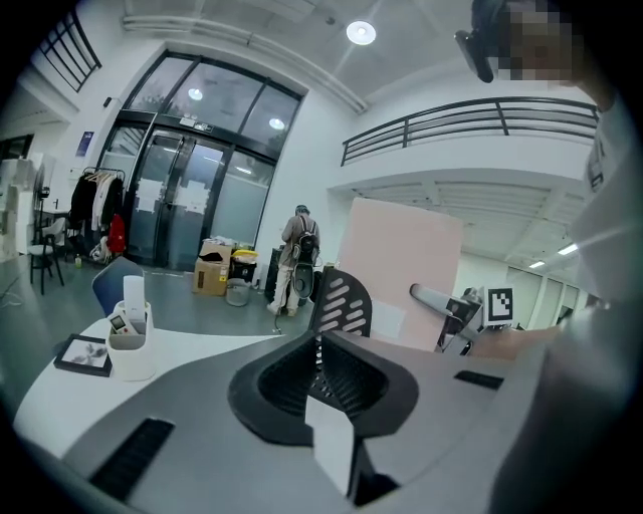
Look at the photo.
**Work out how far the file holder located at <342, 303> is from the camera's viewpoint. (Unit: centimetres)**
27 cm

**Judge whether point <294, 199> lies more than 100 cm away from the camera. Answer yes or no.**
Yes

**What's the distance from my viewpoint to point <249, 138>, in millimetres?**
2336 mm

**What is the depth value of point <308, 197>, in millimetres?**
3053 mm

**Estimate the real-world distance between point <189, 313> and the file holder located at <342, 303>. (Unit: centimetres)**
196 cm

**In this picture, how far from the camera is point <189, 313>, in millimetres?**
1385 mm

